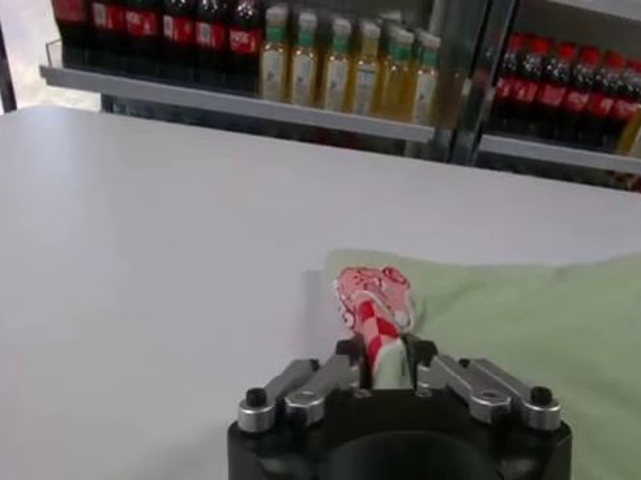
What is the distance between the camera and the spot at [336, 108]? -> ~41.1 inches.
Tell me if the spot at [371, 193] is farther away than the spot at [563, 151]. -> No.
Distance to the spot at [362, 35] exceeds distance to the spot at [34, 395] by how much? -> ~31.1 inches.
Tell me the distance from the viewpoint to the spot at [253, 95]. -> ~40.6 inches.
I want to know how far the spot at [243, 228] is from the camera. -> ~13.5 inches.
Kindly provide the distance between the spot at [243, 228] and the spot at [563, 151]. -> ~40.8 inches.
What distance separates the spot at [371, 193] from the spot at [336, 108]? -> ~26.1 inches.
